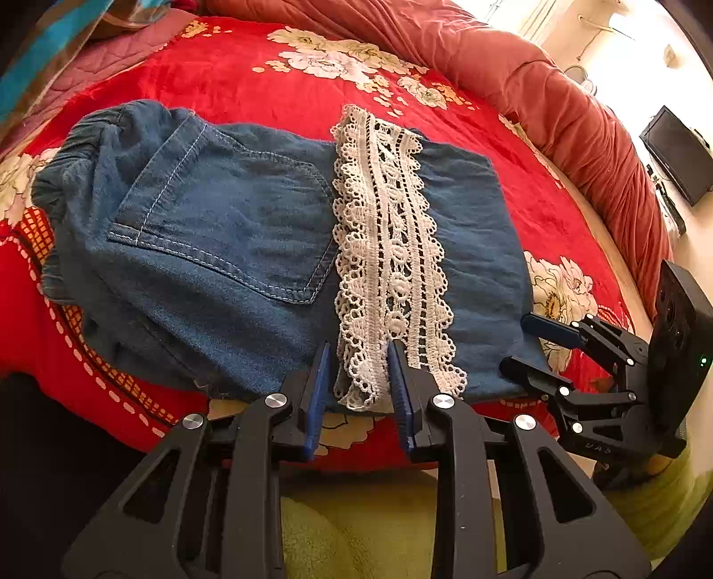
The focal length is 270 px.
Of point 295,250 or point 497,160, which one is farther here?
point 497,160

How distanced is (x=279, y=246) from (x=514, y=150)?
53.1cm

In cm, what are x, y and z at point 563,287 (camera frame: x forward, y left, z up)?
(23.2, -22.1, -0.3)

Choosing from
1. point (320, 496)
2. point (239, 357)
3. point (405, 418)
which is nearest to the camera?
point (405, 418)

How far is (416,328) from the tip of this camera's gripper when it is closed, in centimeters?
3.3

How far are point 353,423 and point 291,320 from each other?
60mm

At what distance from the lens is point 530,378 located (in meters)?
0.142

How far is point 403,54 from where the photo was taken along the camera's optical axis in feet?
1.544

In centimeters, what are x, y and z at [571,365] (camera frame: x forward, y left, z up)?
(20.0, -21.4, -8.0)

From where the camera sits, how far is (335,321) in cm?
12.6

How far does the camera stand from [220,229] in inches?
4.35

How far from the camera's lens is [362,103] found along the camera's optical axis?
27.4 cm

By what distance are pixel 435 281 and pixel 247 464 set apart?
0.421ft

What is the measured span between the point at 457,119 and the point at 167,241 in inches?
18.69

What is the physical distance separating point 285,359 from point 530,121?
33.74 inches

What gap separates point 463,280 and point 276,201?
0.124 meters

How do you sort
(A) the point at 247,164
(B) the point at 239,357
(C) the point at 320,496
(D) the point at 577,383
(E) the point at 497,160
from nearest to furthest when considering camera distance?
(B) the point at 239,357 → (C) the point at 320,496 → (A) the point at 247,164 → (D) the point at 577,383 → (E) the point at 497,160

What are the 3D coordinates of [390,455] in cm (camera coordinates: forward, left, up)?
(13.3, -2.0, -9.7)

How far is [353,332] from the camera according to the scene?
114 mm

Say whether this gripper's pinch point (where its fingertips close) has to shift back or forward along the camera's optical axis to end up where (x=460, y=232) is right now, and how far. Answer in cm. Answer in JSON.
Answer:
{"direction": "forward", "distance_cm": 5.7}

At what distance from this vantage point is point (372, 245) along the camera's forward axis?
133 mm

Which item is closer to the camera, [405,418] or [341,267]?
[405,418]

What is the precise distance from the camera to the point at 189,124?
11.3cm

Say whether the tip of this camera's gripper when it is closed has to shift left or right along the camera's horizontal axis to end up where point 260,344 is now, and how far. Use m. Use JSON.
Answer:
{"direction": "left", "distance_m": 0.038}

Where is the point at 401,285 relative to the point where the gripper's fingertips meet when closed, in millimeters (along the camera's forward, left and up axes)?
(4, -23, 34)

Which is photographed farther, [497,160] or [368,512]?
[497,160]

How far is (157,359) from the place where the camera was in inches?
3.11
